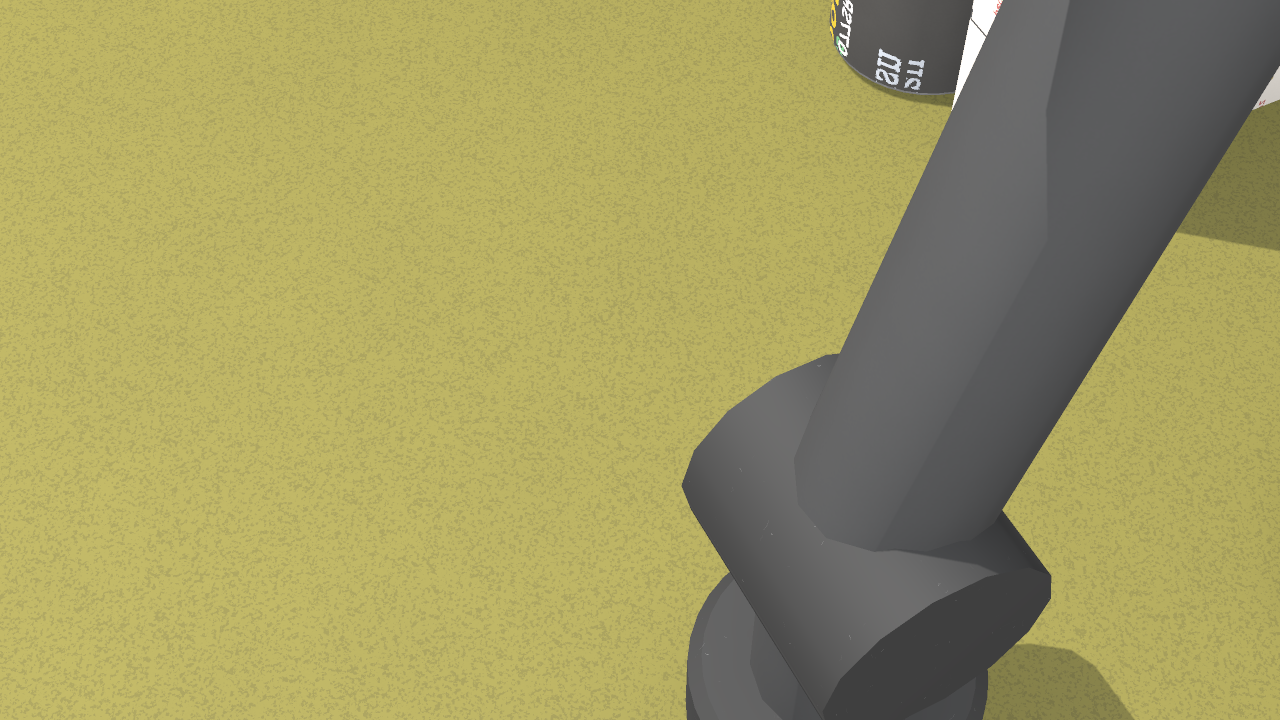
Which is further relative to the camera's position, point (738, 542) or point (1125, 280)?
point (738, 542)

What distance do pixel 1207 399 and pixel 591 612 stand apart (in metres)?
0.223

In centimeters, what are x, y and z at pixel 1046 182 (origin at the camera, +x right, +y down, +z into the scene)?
(7.5, -3.3, 31.8)

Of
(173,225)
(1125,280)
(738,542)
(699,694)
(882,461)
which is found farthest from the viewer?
(173,225)

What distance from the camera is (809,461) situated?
0.402 meters

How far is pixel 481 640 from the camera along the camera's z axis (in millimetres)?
530

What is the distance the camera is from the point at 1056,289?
333mm

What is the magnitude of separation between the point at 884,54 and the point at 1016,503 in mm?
190

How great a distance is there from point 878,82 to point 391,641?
291 millimetres

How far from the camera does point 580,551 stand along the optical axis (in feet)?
1.799

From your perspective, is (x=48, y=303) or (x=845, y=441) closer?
(x=845, y=441)

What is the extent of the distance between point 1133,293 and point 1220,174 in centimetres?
32.2

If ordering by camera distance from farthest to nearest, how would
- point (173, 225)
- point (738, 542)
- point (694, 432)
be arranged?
point (173, 225)
point (694, 432)
point (738, 542)

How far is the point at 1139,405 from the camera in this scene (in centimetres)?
58.0

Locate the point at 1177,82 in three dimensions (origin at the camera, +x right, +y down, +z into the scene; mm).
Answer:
(93, -48, 296)

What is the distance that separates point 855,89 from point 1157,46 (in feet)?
1.250

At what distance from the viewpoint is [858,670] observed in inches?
15.59

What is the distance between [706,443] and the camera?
429 mm

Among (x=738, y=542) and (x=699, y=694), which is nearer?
(x=738, y=542)

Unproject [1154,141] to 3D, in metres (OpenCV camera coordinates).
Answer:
(0.092, -0.039, 0.306)

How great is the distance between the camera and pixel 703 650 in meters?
0.489

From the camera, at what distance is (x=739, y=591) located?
1.641 feet

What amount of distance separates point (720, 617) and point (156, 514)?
0.631 feet
